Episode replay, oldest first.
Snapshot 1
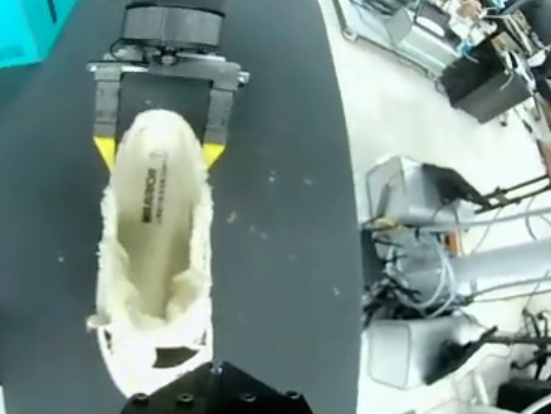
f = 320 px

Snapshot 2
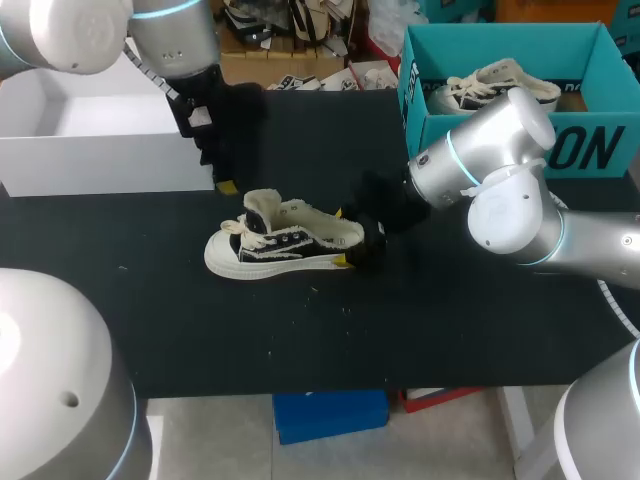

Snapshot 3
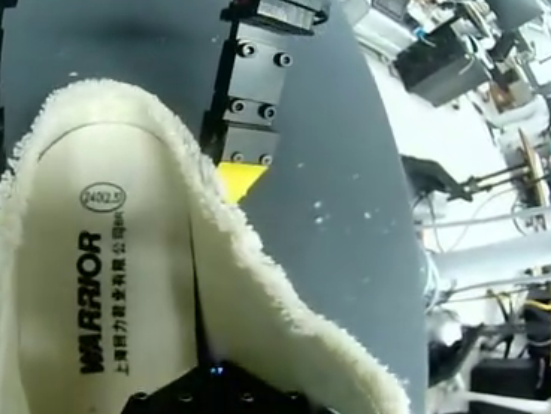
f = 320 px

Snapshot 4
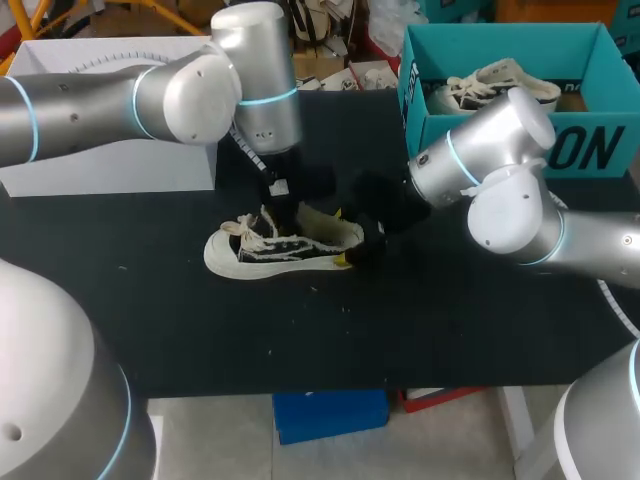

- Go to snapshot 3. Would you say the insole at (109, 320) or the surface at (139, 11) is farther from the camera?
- That's the surface at (139, 11).
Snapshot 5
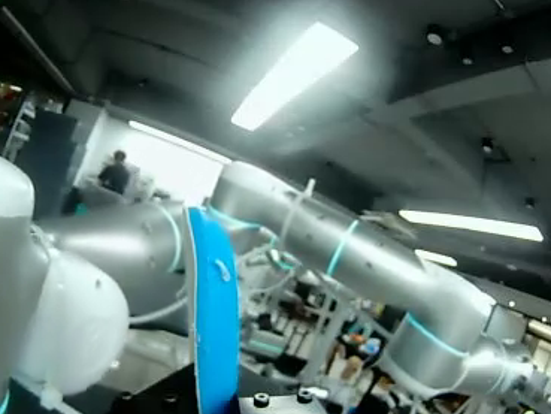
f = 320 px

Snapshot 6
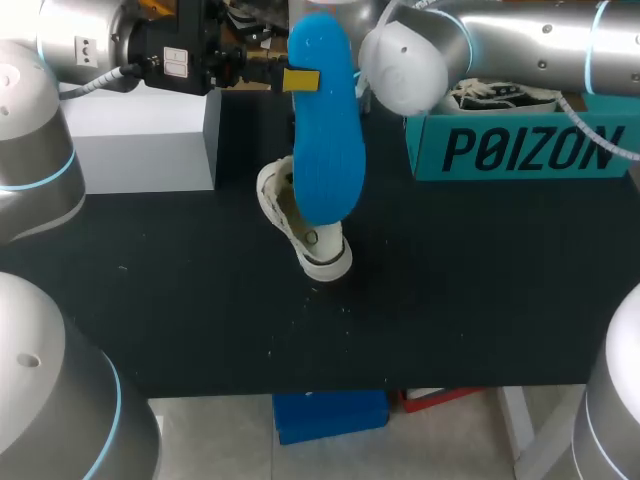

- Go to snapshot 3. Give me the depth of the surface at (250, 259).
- About 89 mm.
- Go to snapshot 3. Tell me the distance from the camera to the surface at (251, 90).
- 101 mm or so.
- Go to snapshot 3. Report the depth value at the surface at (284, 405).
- 72 mm from the camera.
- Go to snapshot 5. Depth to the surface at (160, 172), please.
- About 4387 mm from the camera.
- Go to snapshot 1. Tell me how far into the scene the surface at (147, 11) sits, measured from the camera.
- I'd say 158 mm.
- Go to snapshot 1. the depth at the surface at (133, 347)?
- 189 mm.
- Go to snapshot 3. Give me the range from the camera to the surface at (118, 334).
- Maybe 89 mm.
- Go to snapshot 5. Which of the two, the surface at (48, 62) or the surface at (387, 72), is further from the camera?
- The surface at (48, 62), by depth.
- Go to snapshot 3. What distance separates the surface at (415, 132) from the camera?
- Looks like 1918 mm.
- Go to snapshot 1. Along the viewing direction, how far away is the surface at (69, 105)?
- 285 mm from the camera.
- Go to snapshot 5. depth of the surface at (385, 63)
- Somewhere near 2302 mm.
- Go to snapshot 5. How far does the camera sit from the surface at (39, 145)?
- It's 1530 mm away.
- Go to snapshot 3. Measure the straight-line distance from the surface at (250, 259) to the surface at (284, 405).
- approx 42 mm
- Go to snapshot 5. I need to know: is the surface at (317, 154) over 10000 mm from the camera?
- No.
